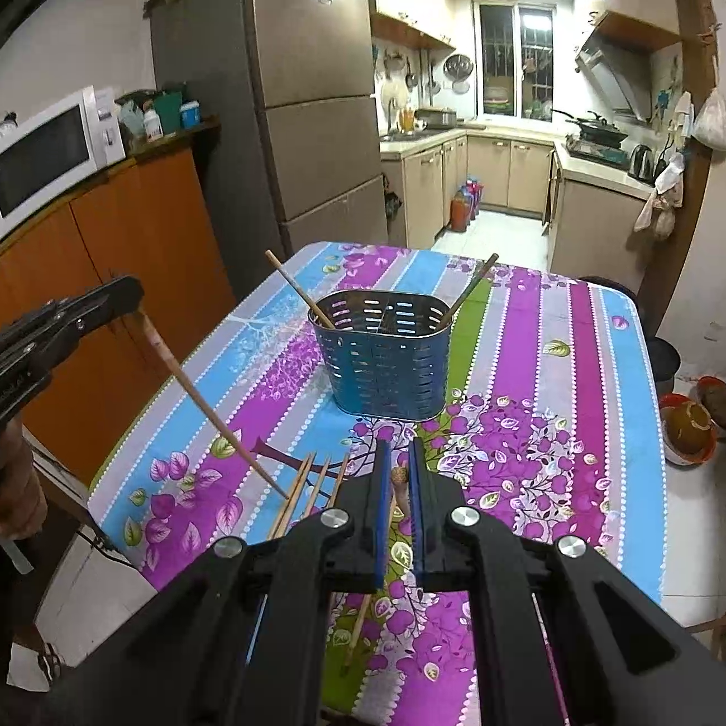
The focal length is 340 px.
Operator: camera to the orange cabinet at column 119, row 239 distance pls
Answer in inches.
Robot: The orange cabinet at column 119, row 239 sits about 24.8in away.
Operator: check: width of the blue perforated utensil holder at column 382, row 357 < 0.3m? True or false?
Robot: true
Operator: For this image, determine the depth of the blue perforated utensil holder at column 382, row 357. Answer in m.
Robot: Roughly 0.355m from the viewpoint.
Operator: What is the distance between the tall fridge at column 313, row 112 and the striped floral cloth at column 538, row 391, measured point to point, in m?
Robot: Around 0.988m, point to point.
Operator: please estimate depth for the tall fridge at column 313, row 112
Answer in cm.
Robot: 79.8cm, roughly.
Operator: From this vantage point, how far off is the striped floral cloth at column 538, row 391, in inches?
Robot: Its depth is about 17.8in.
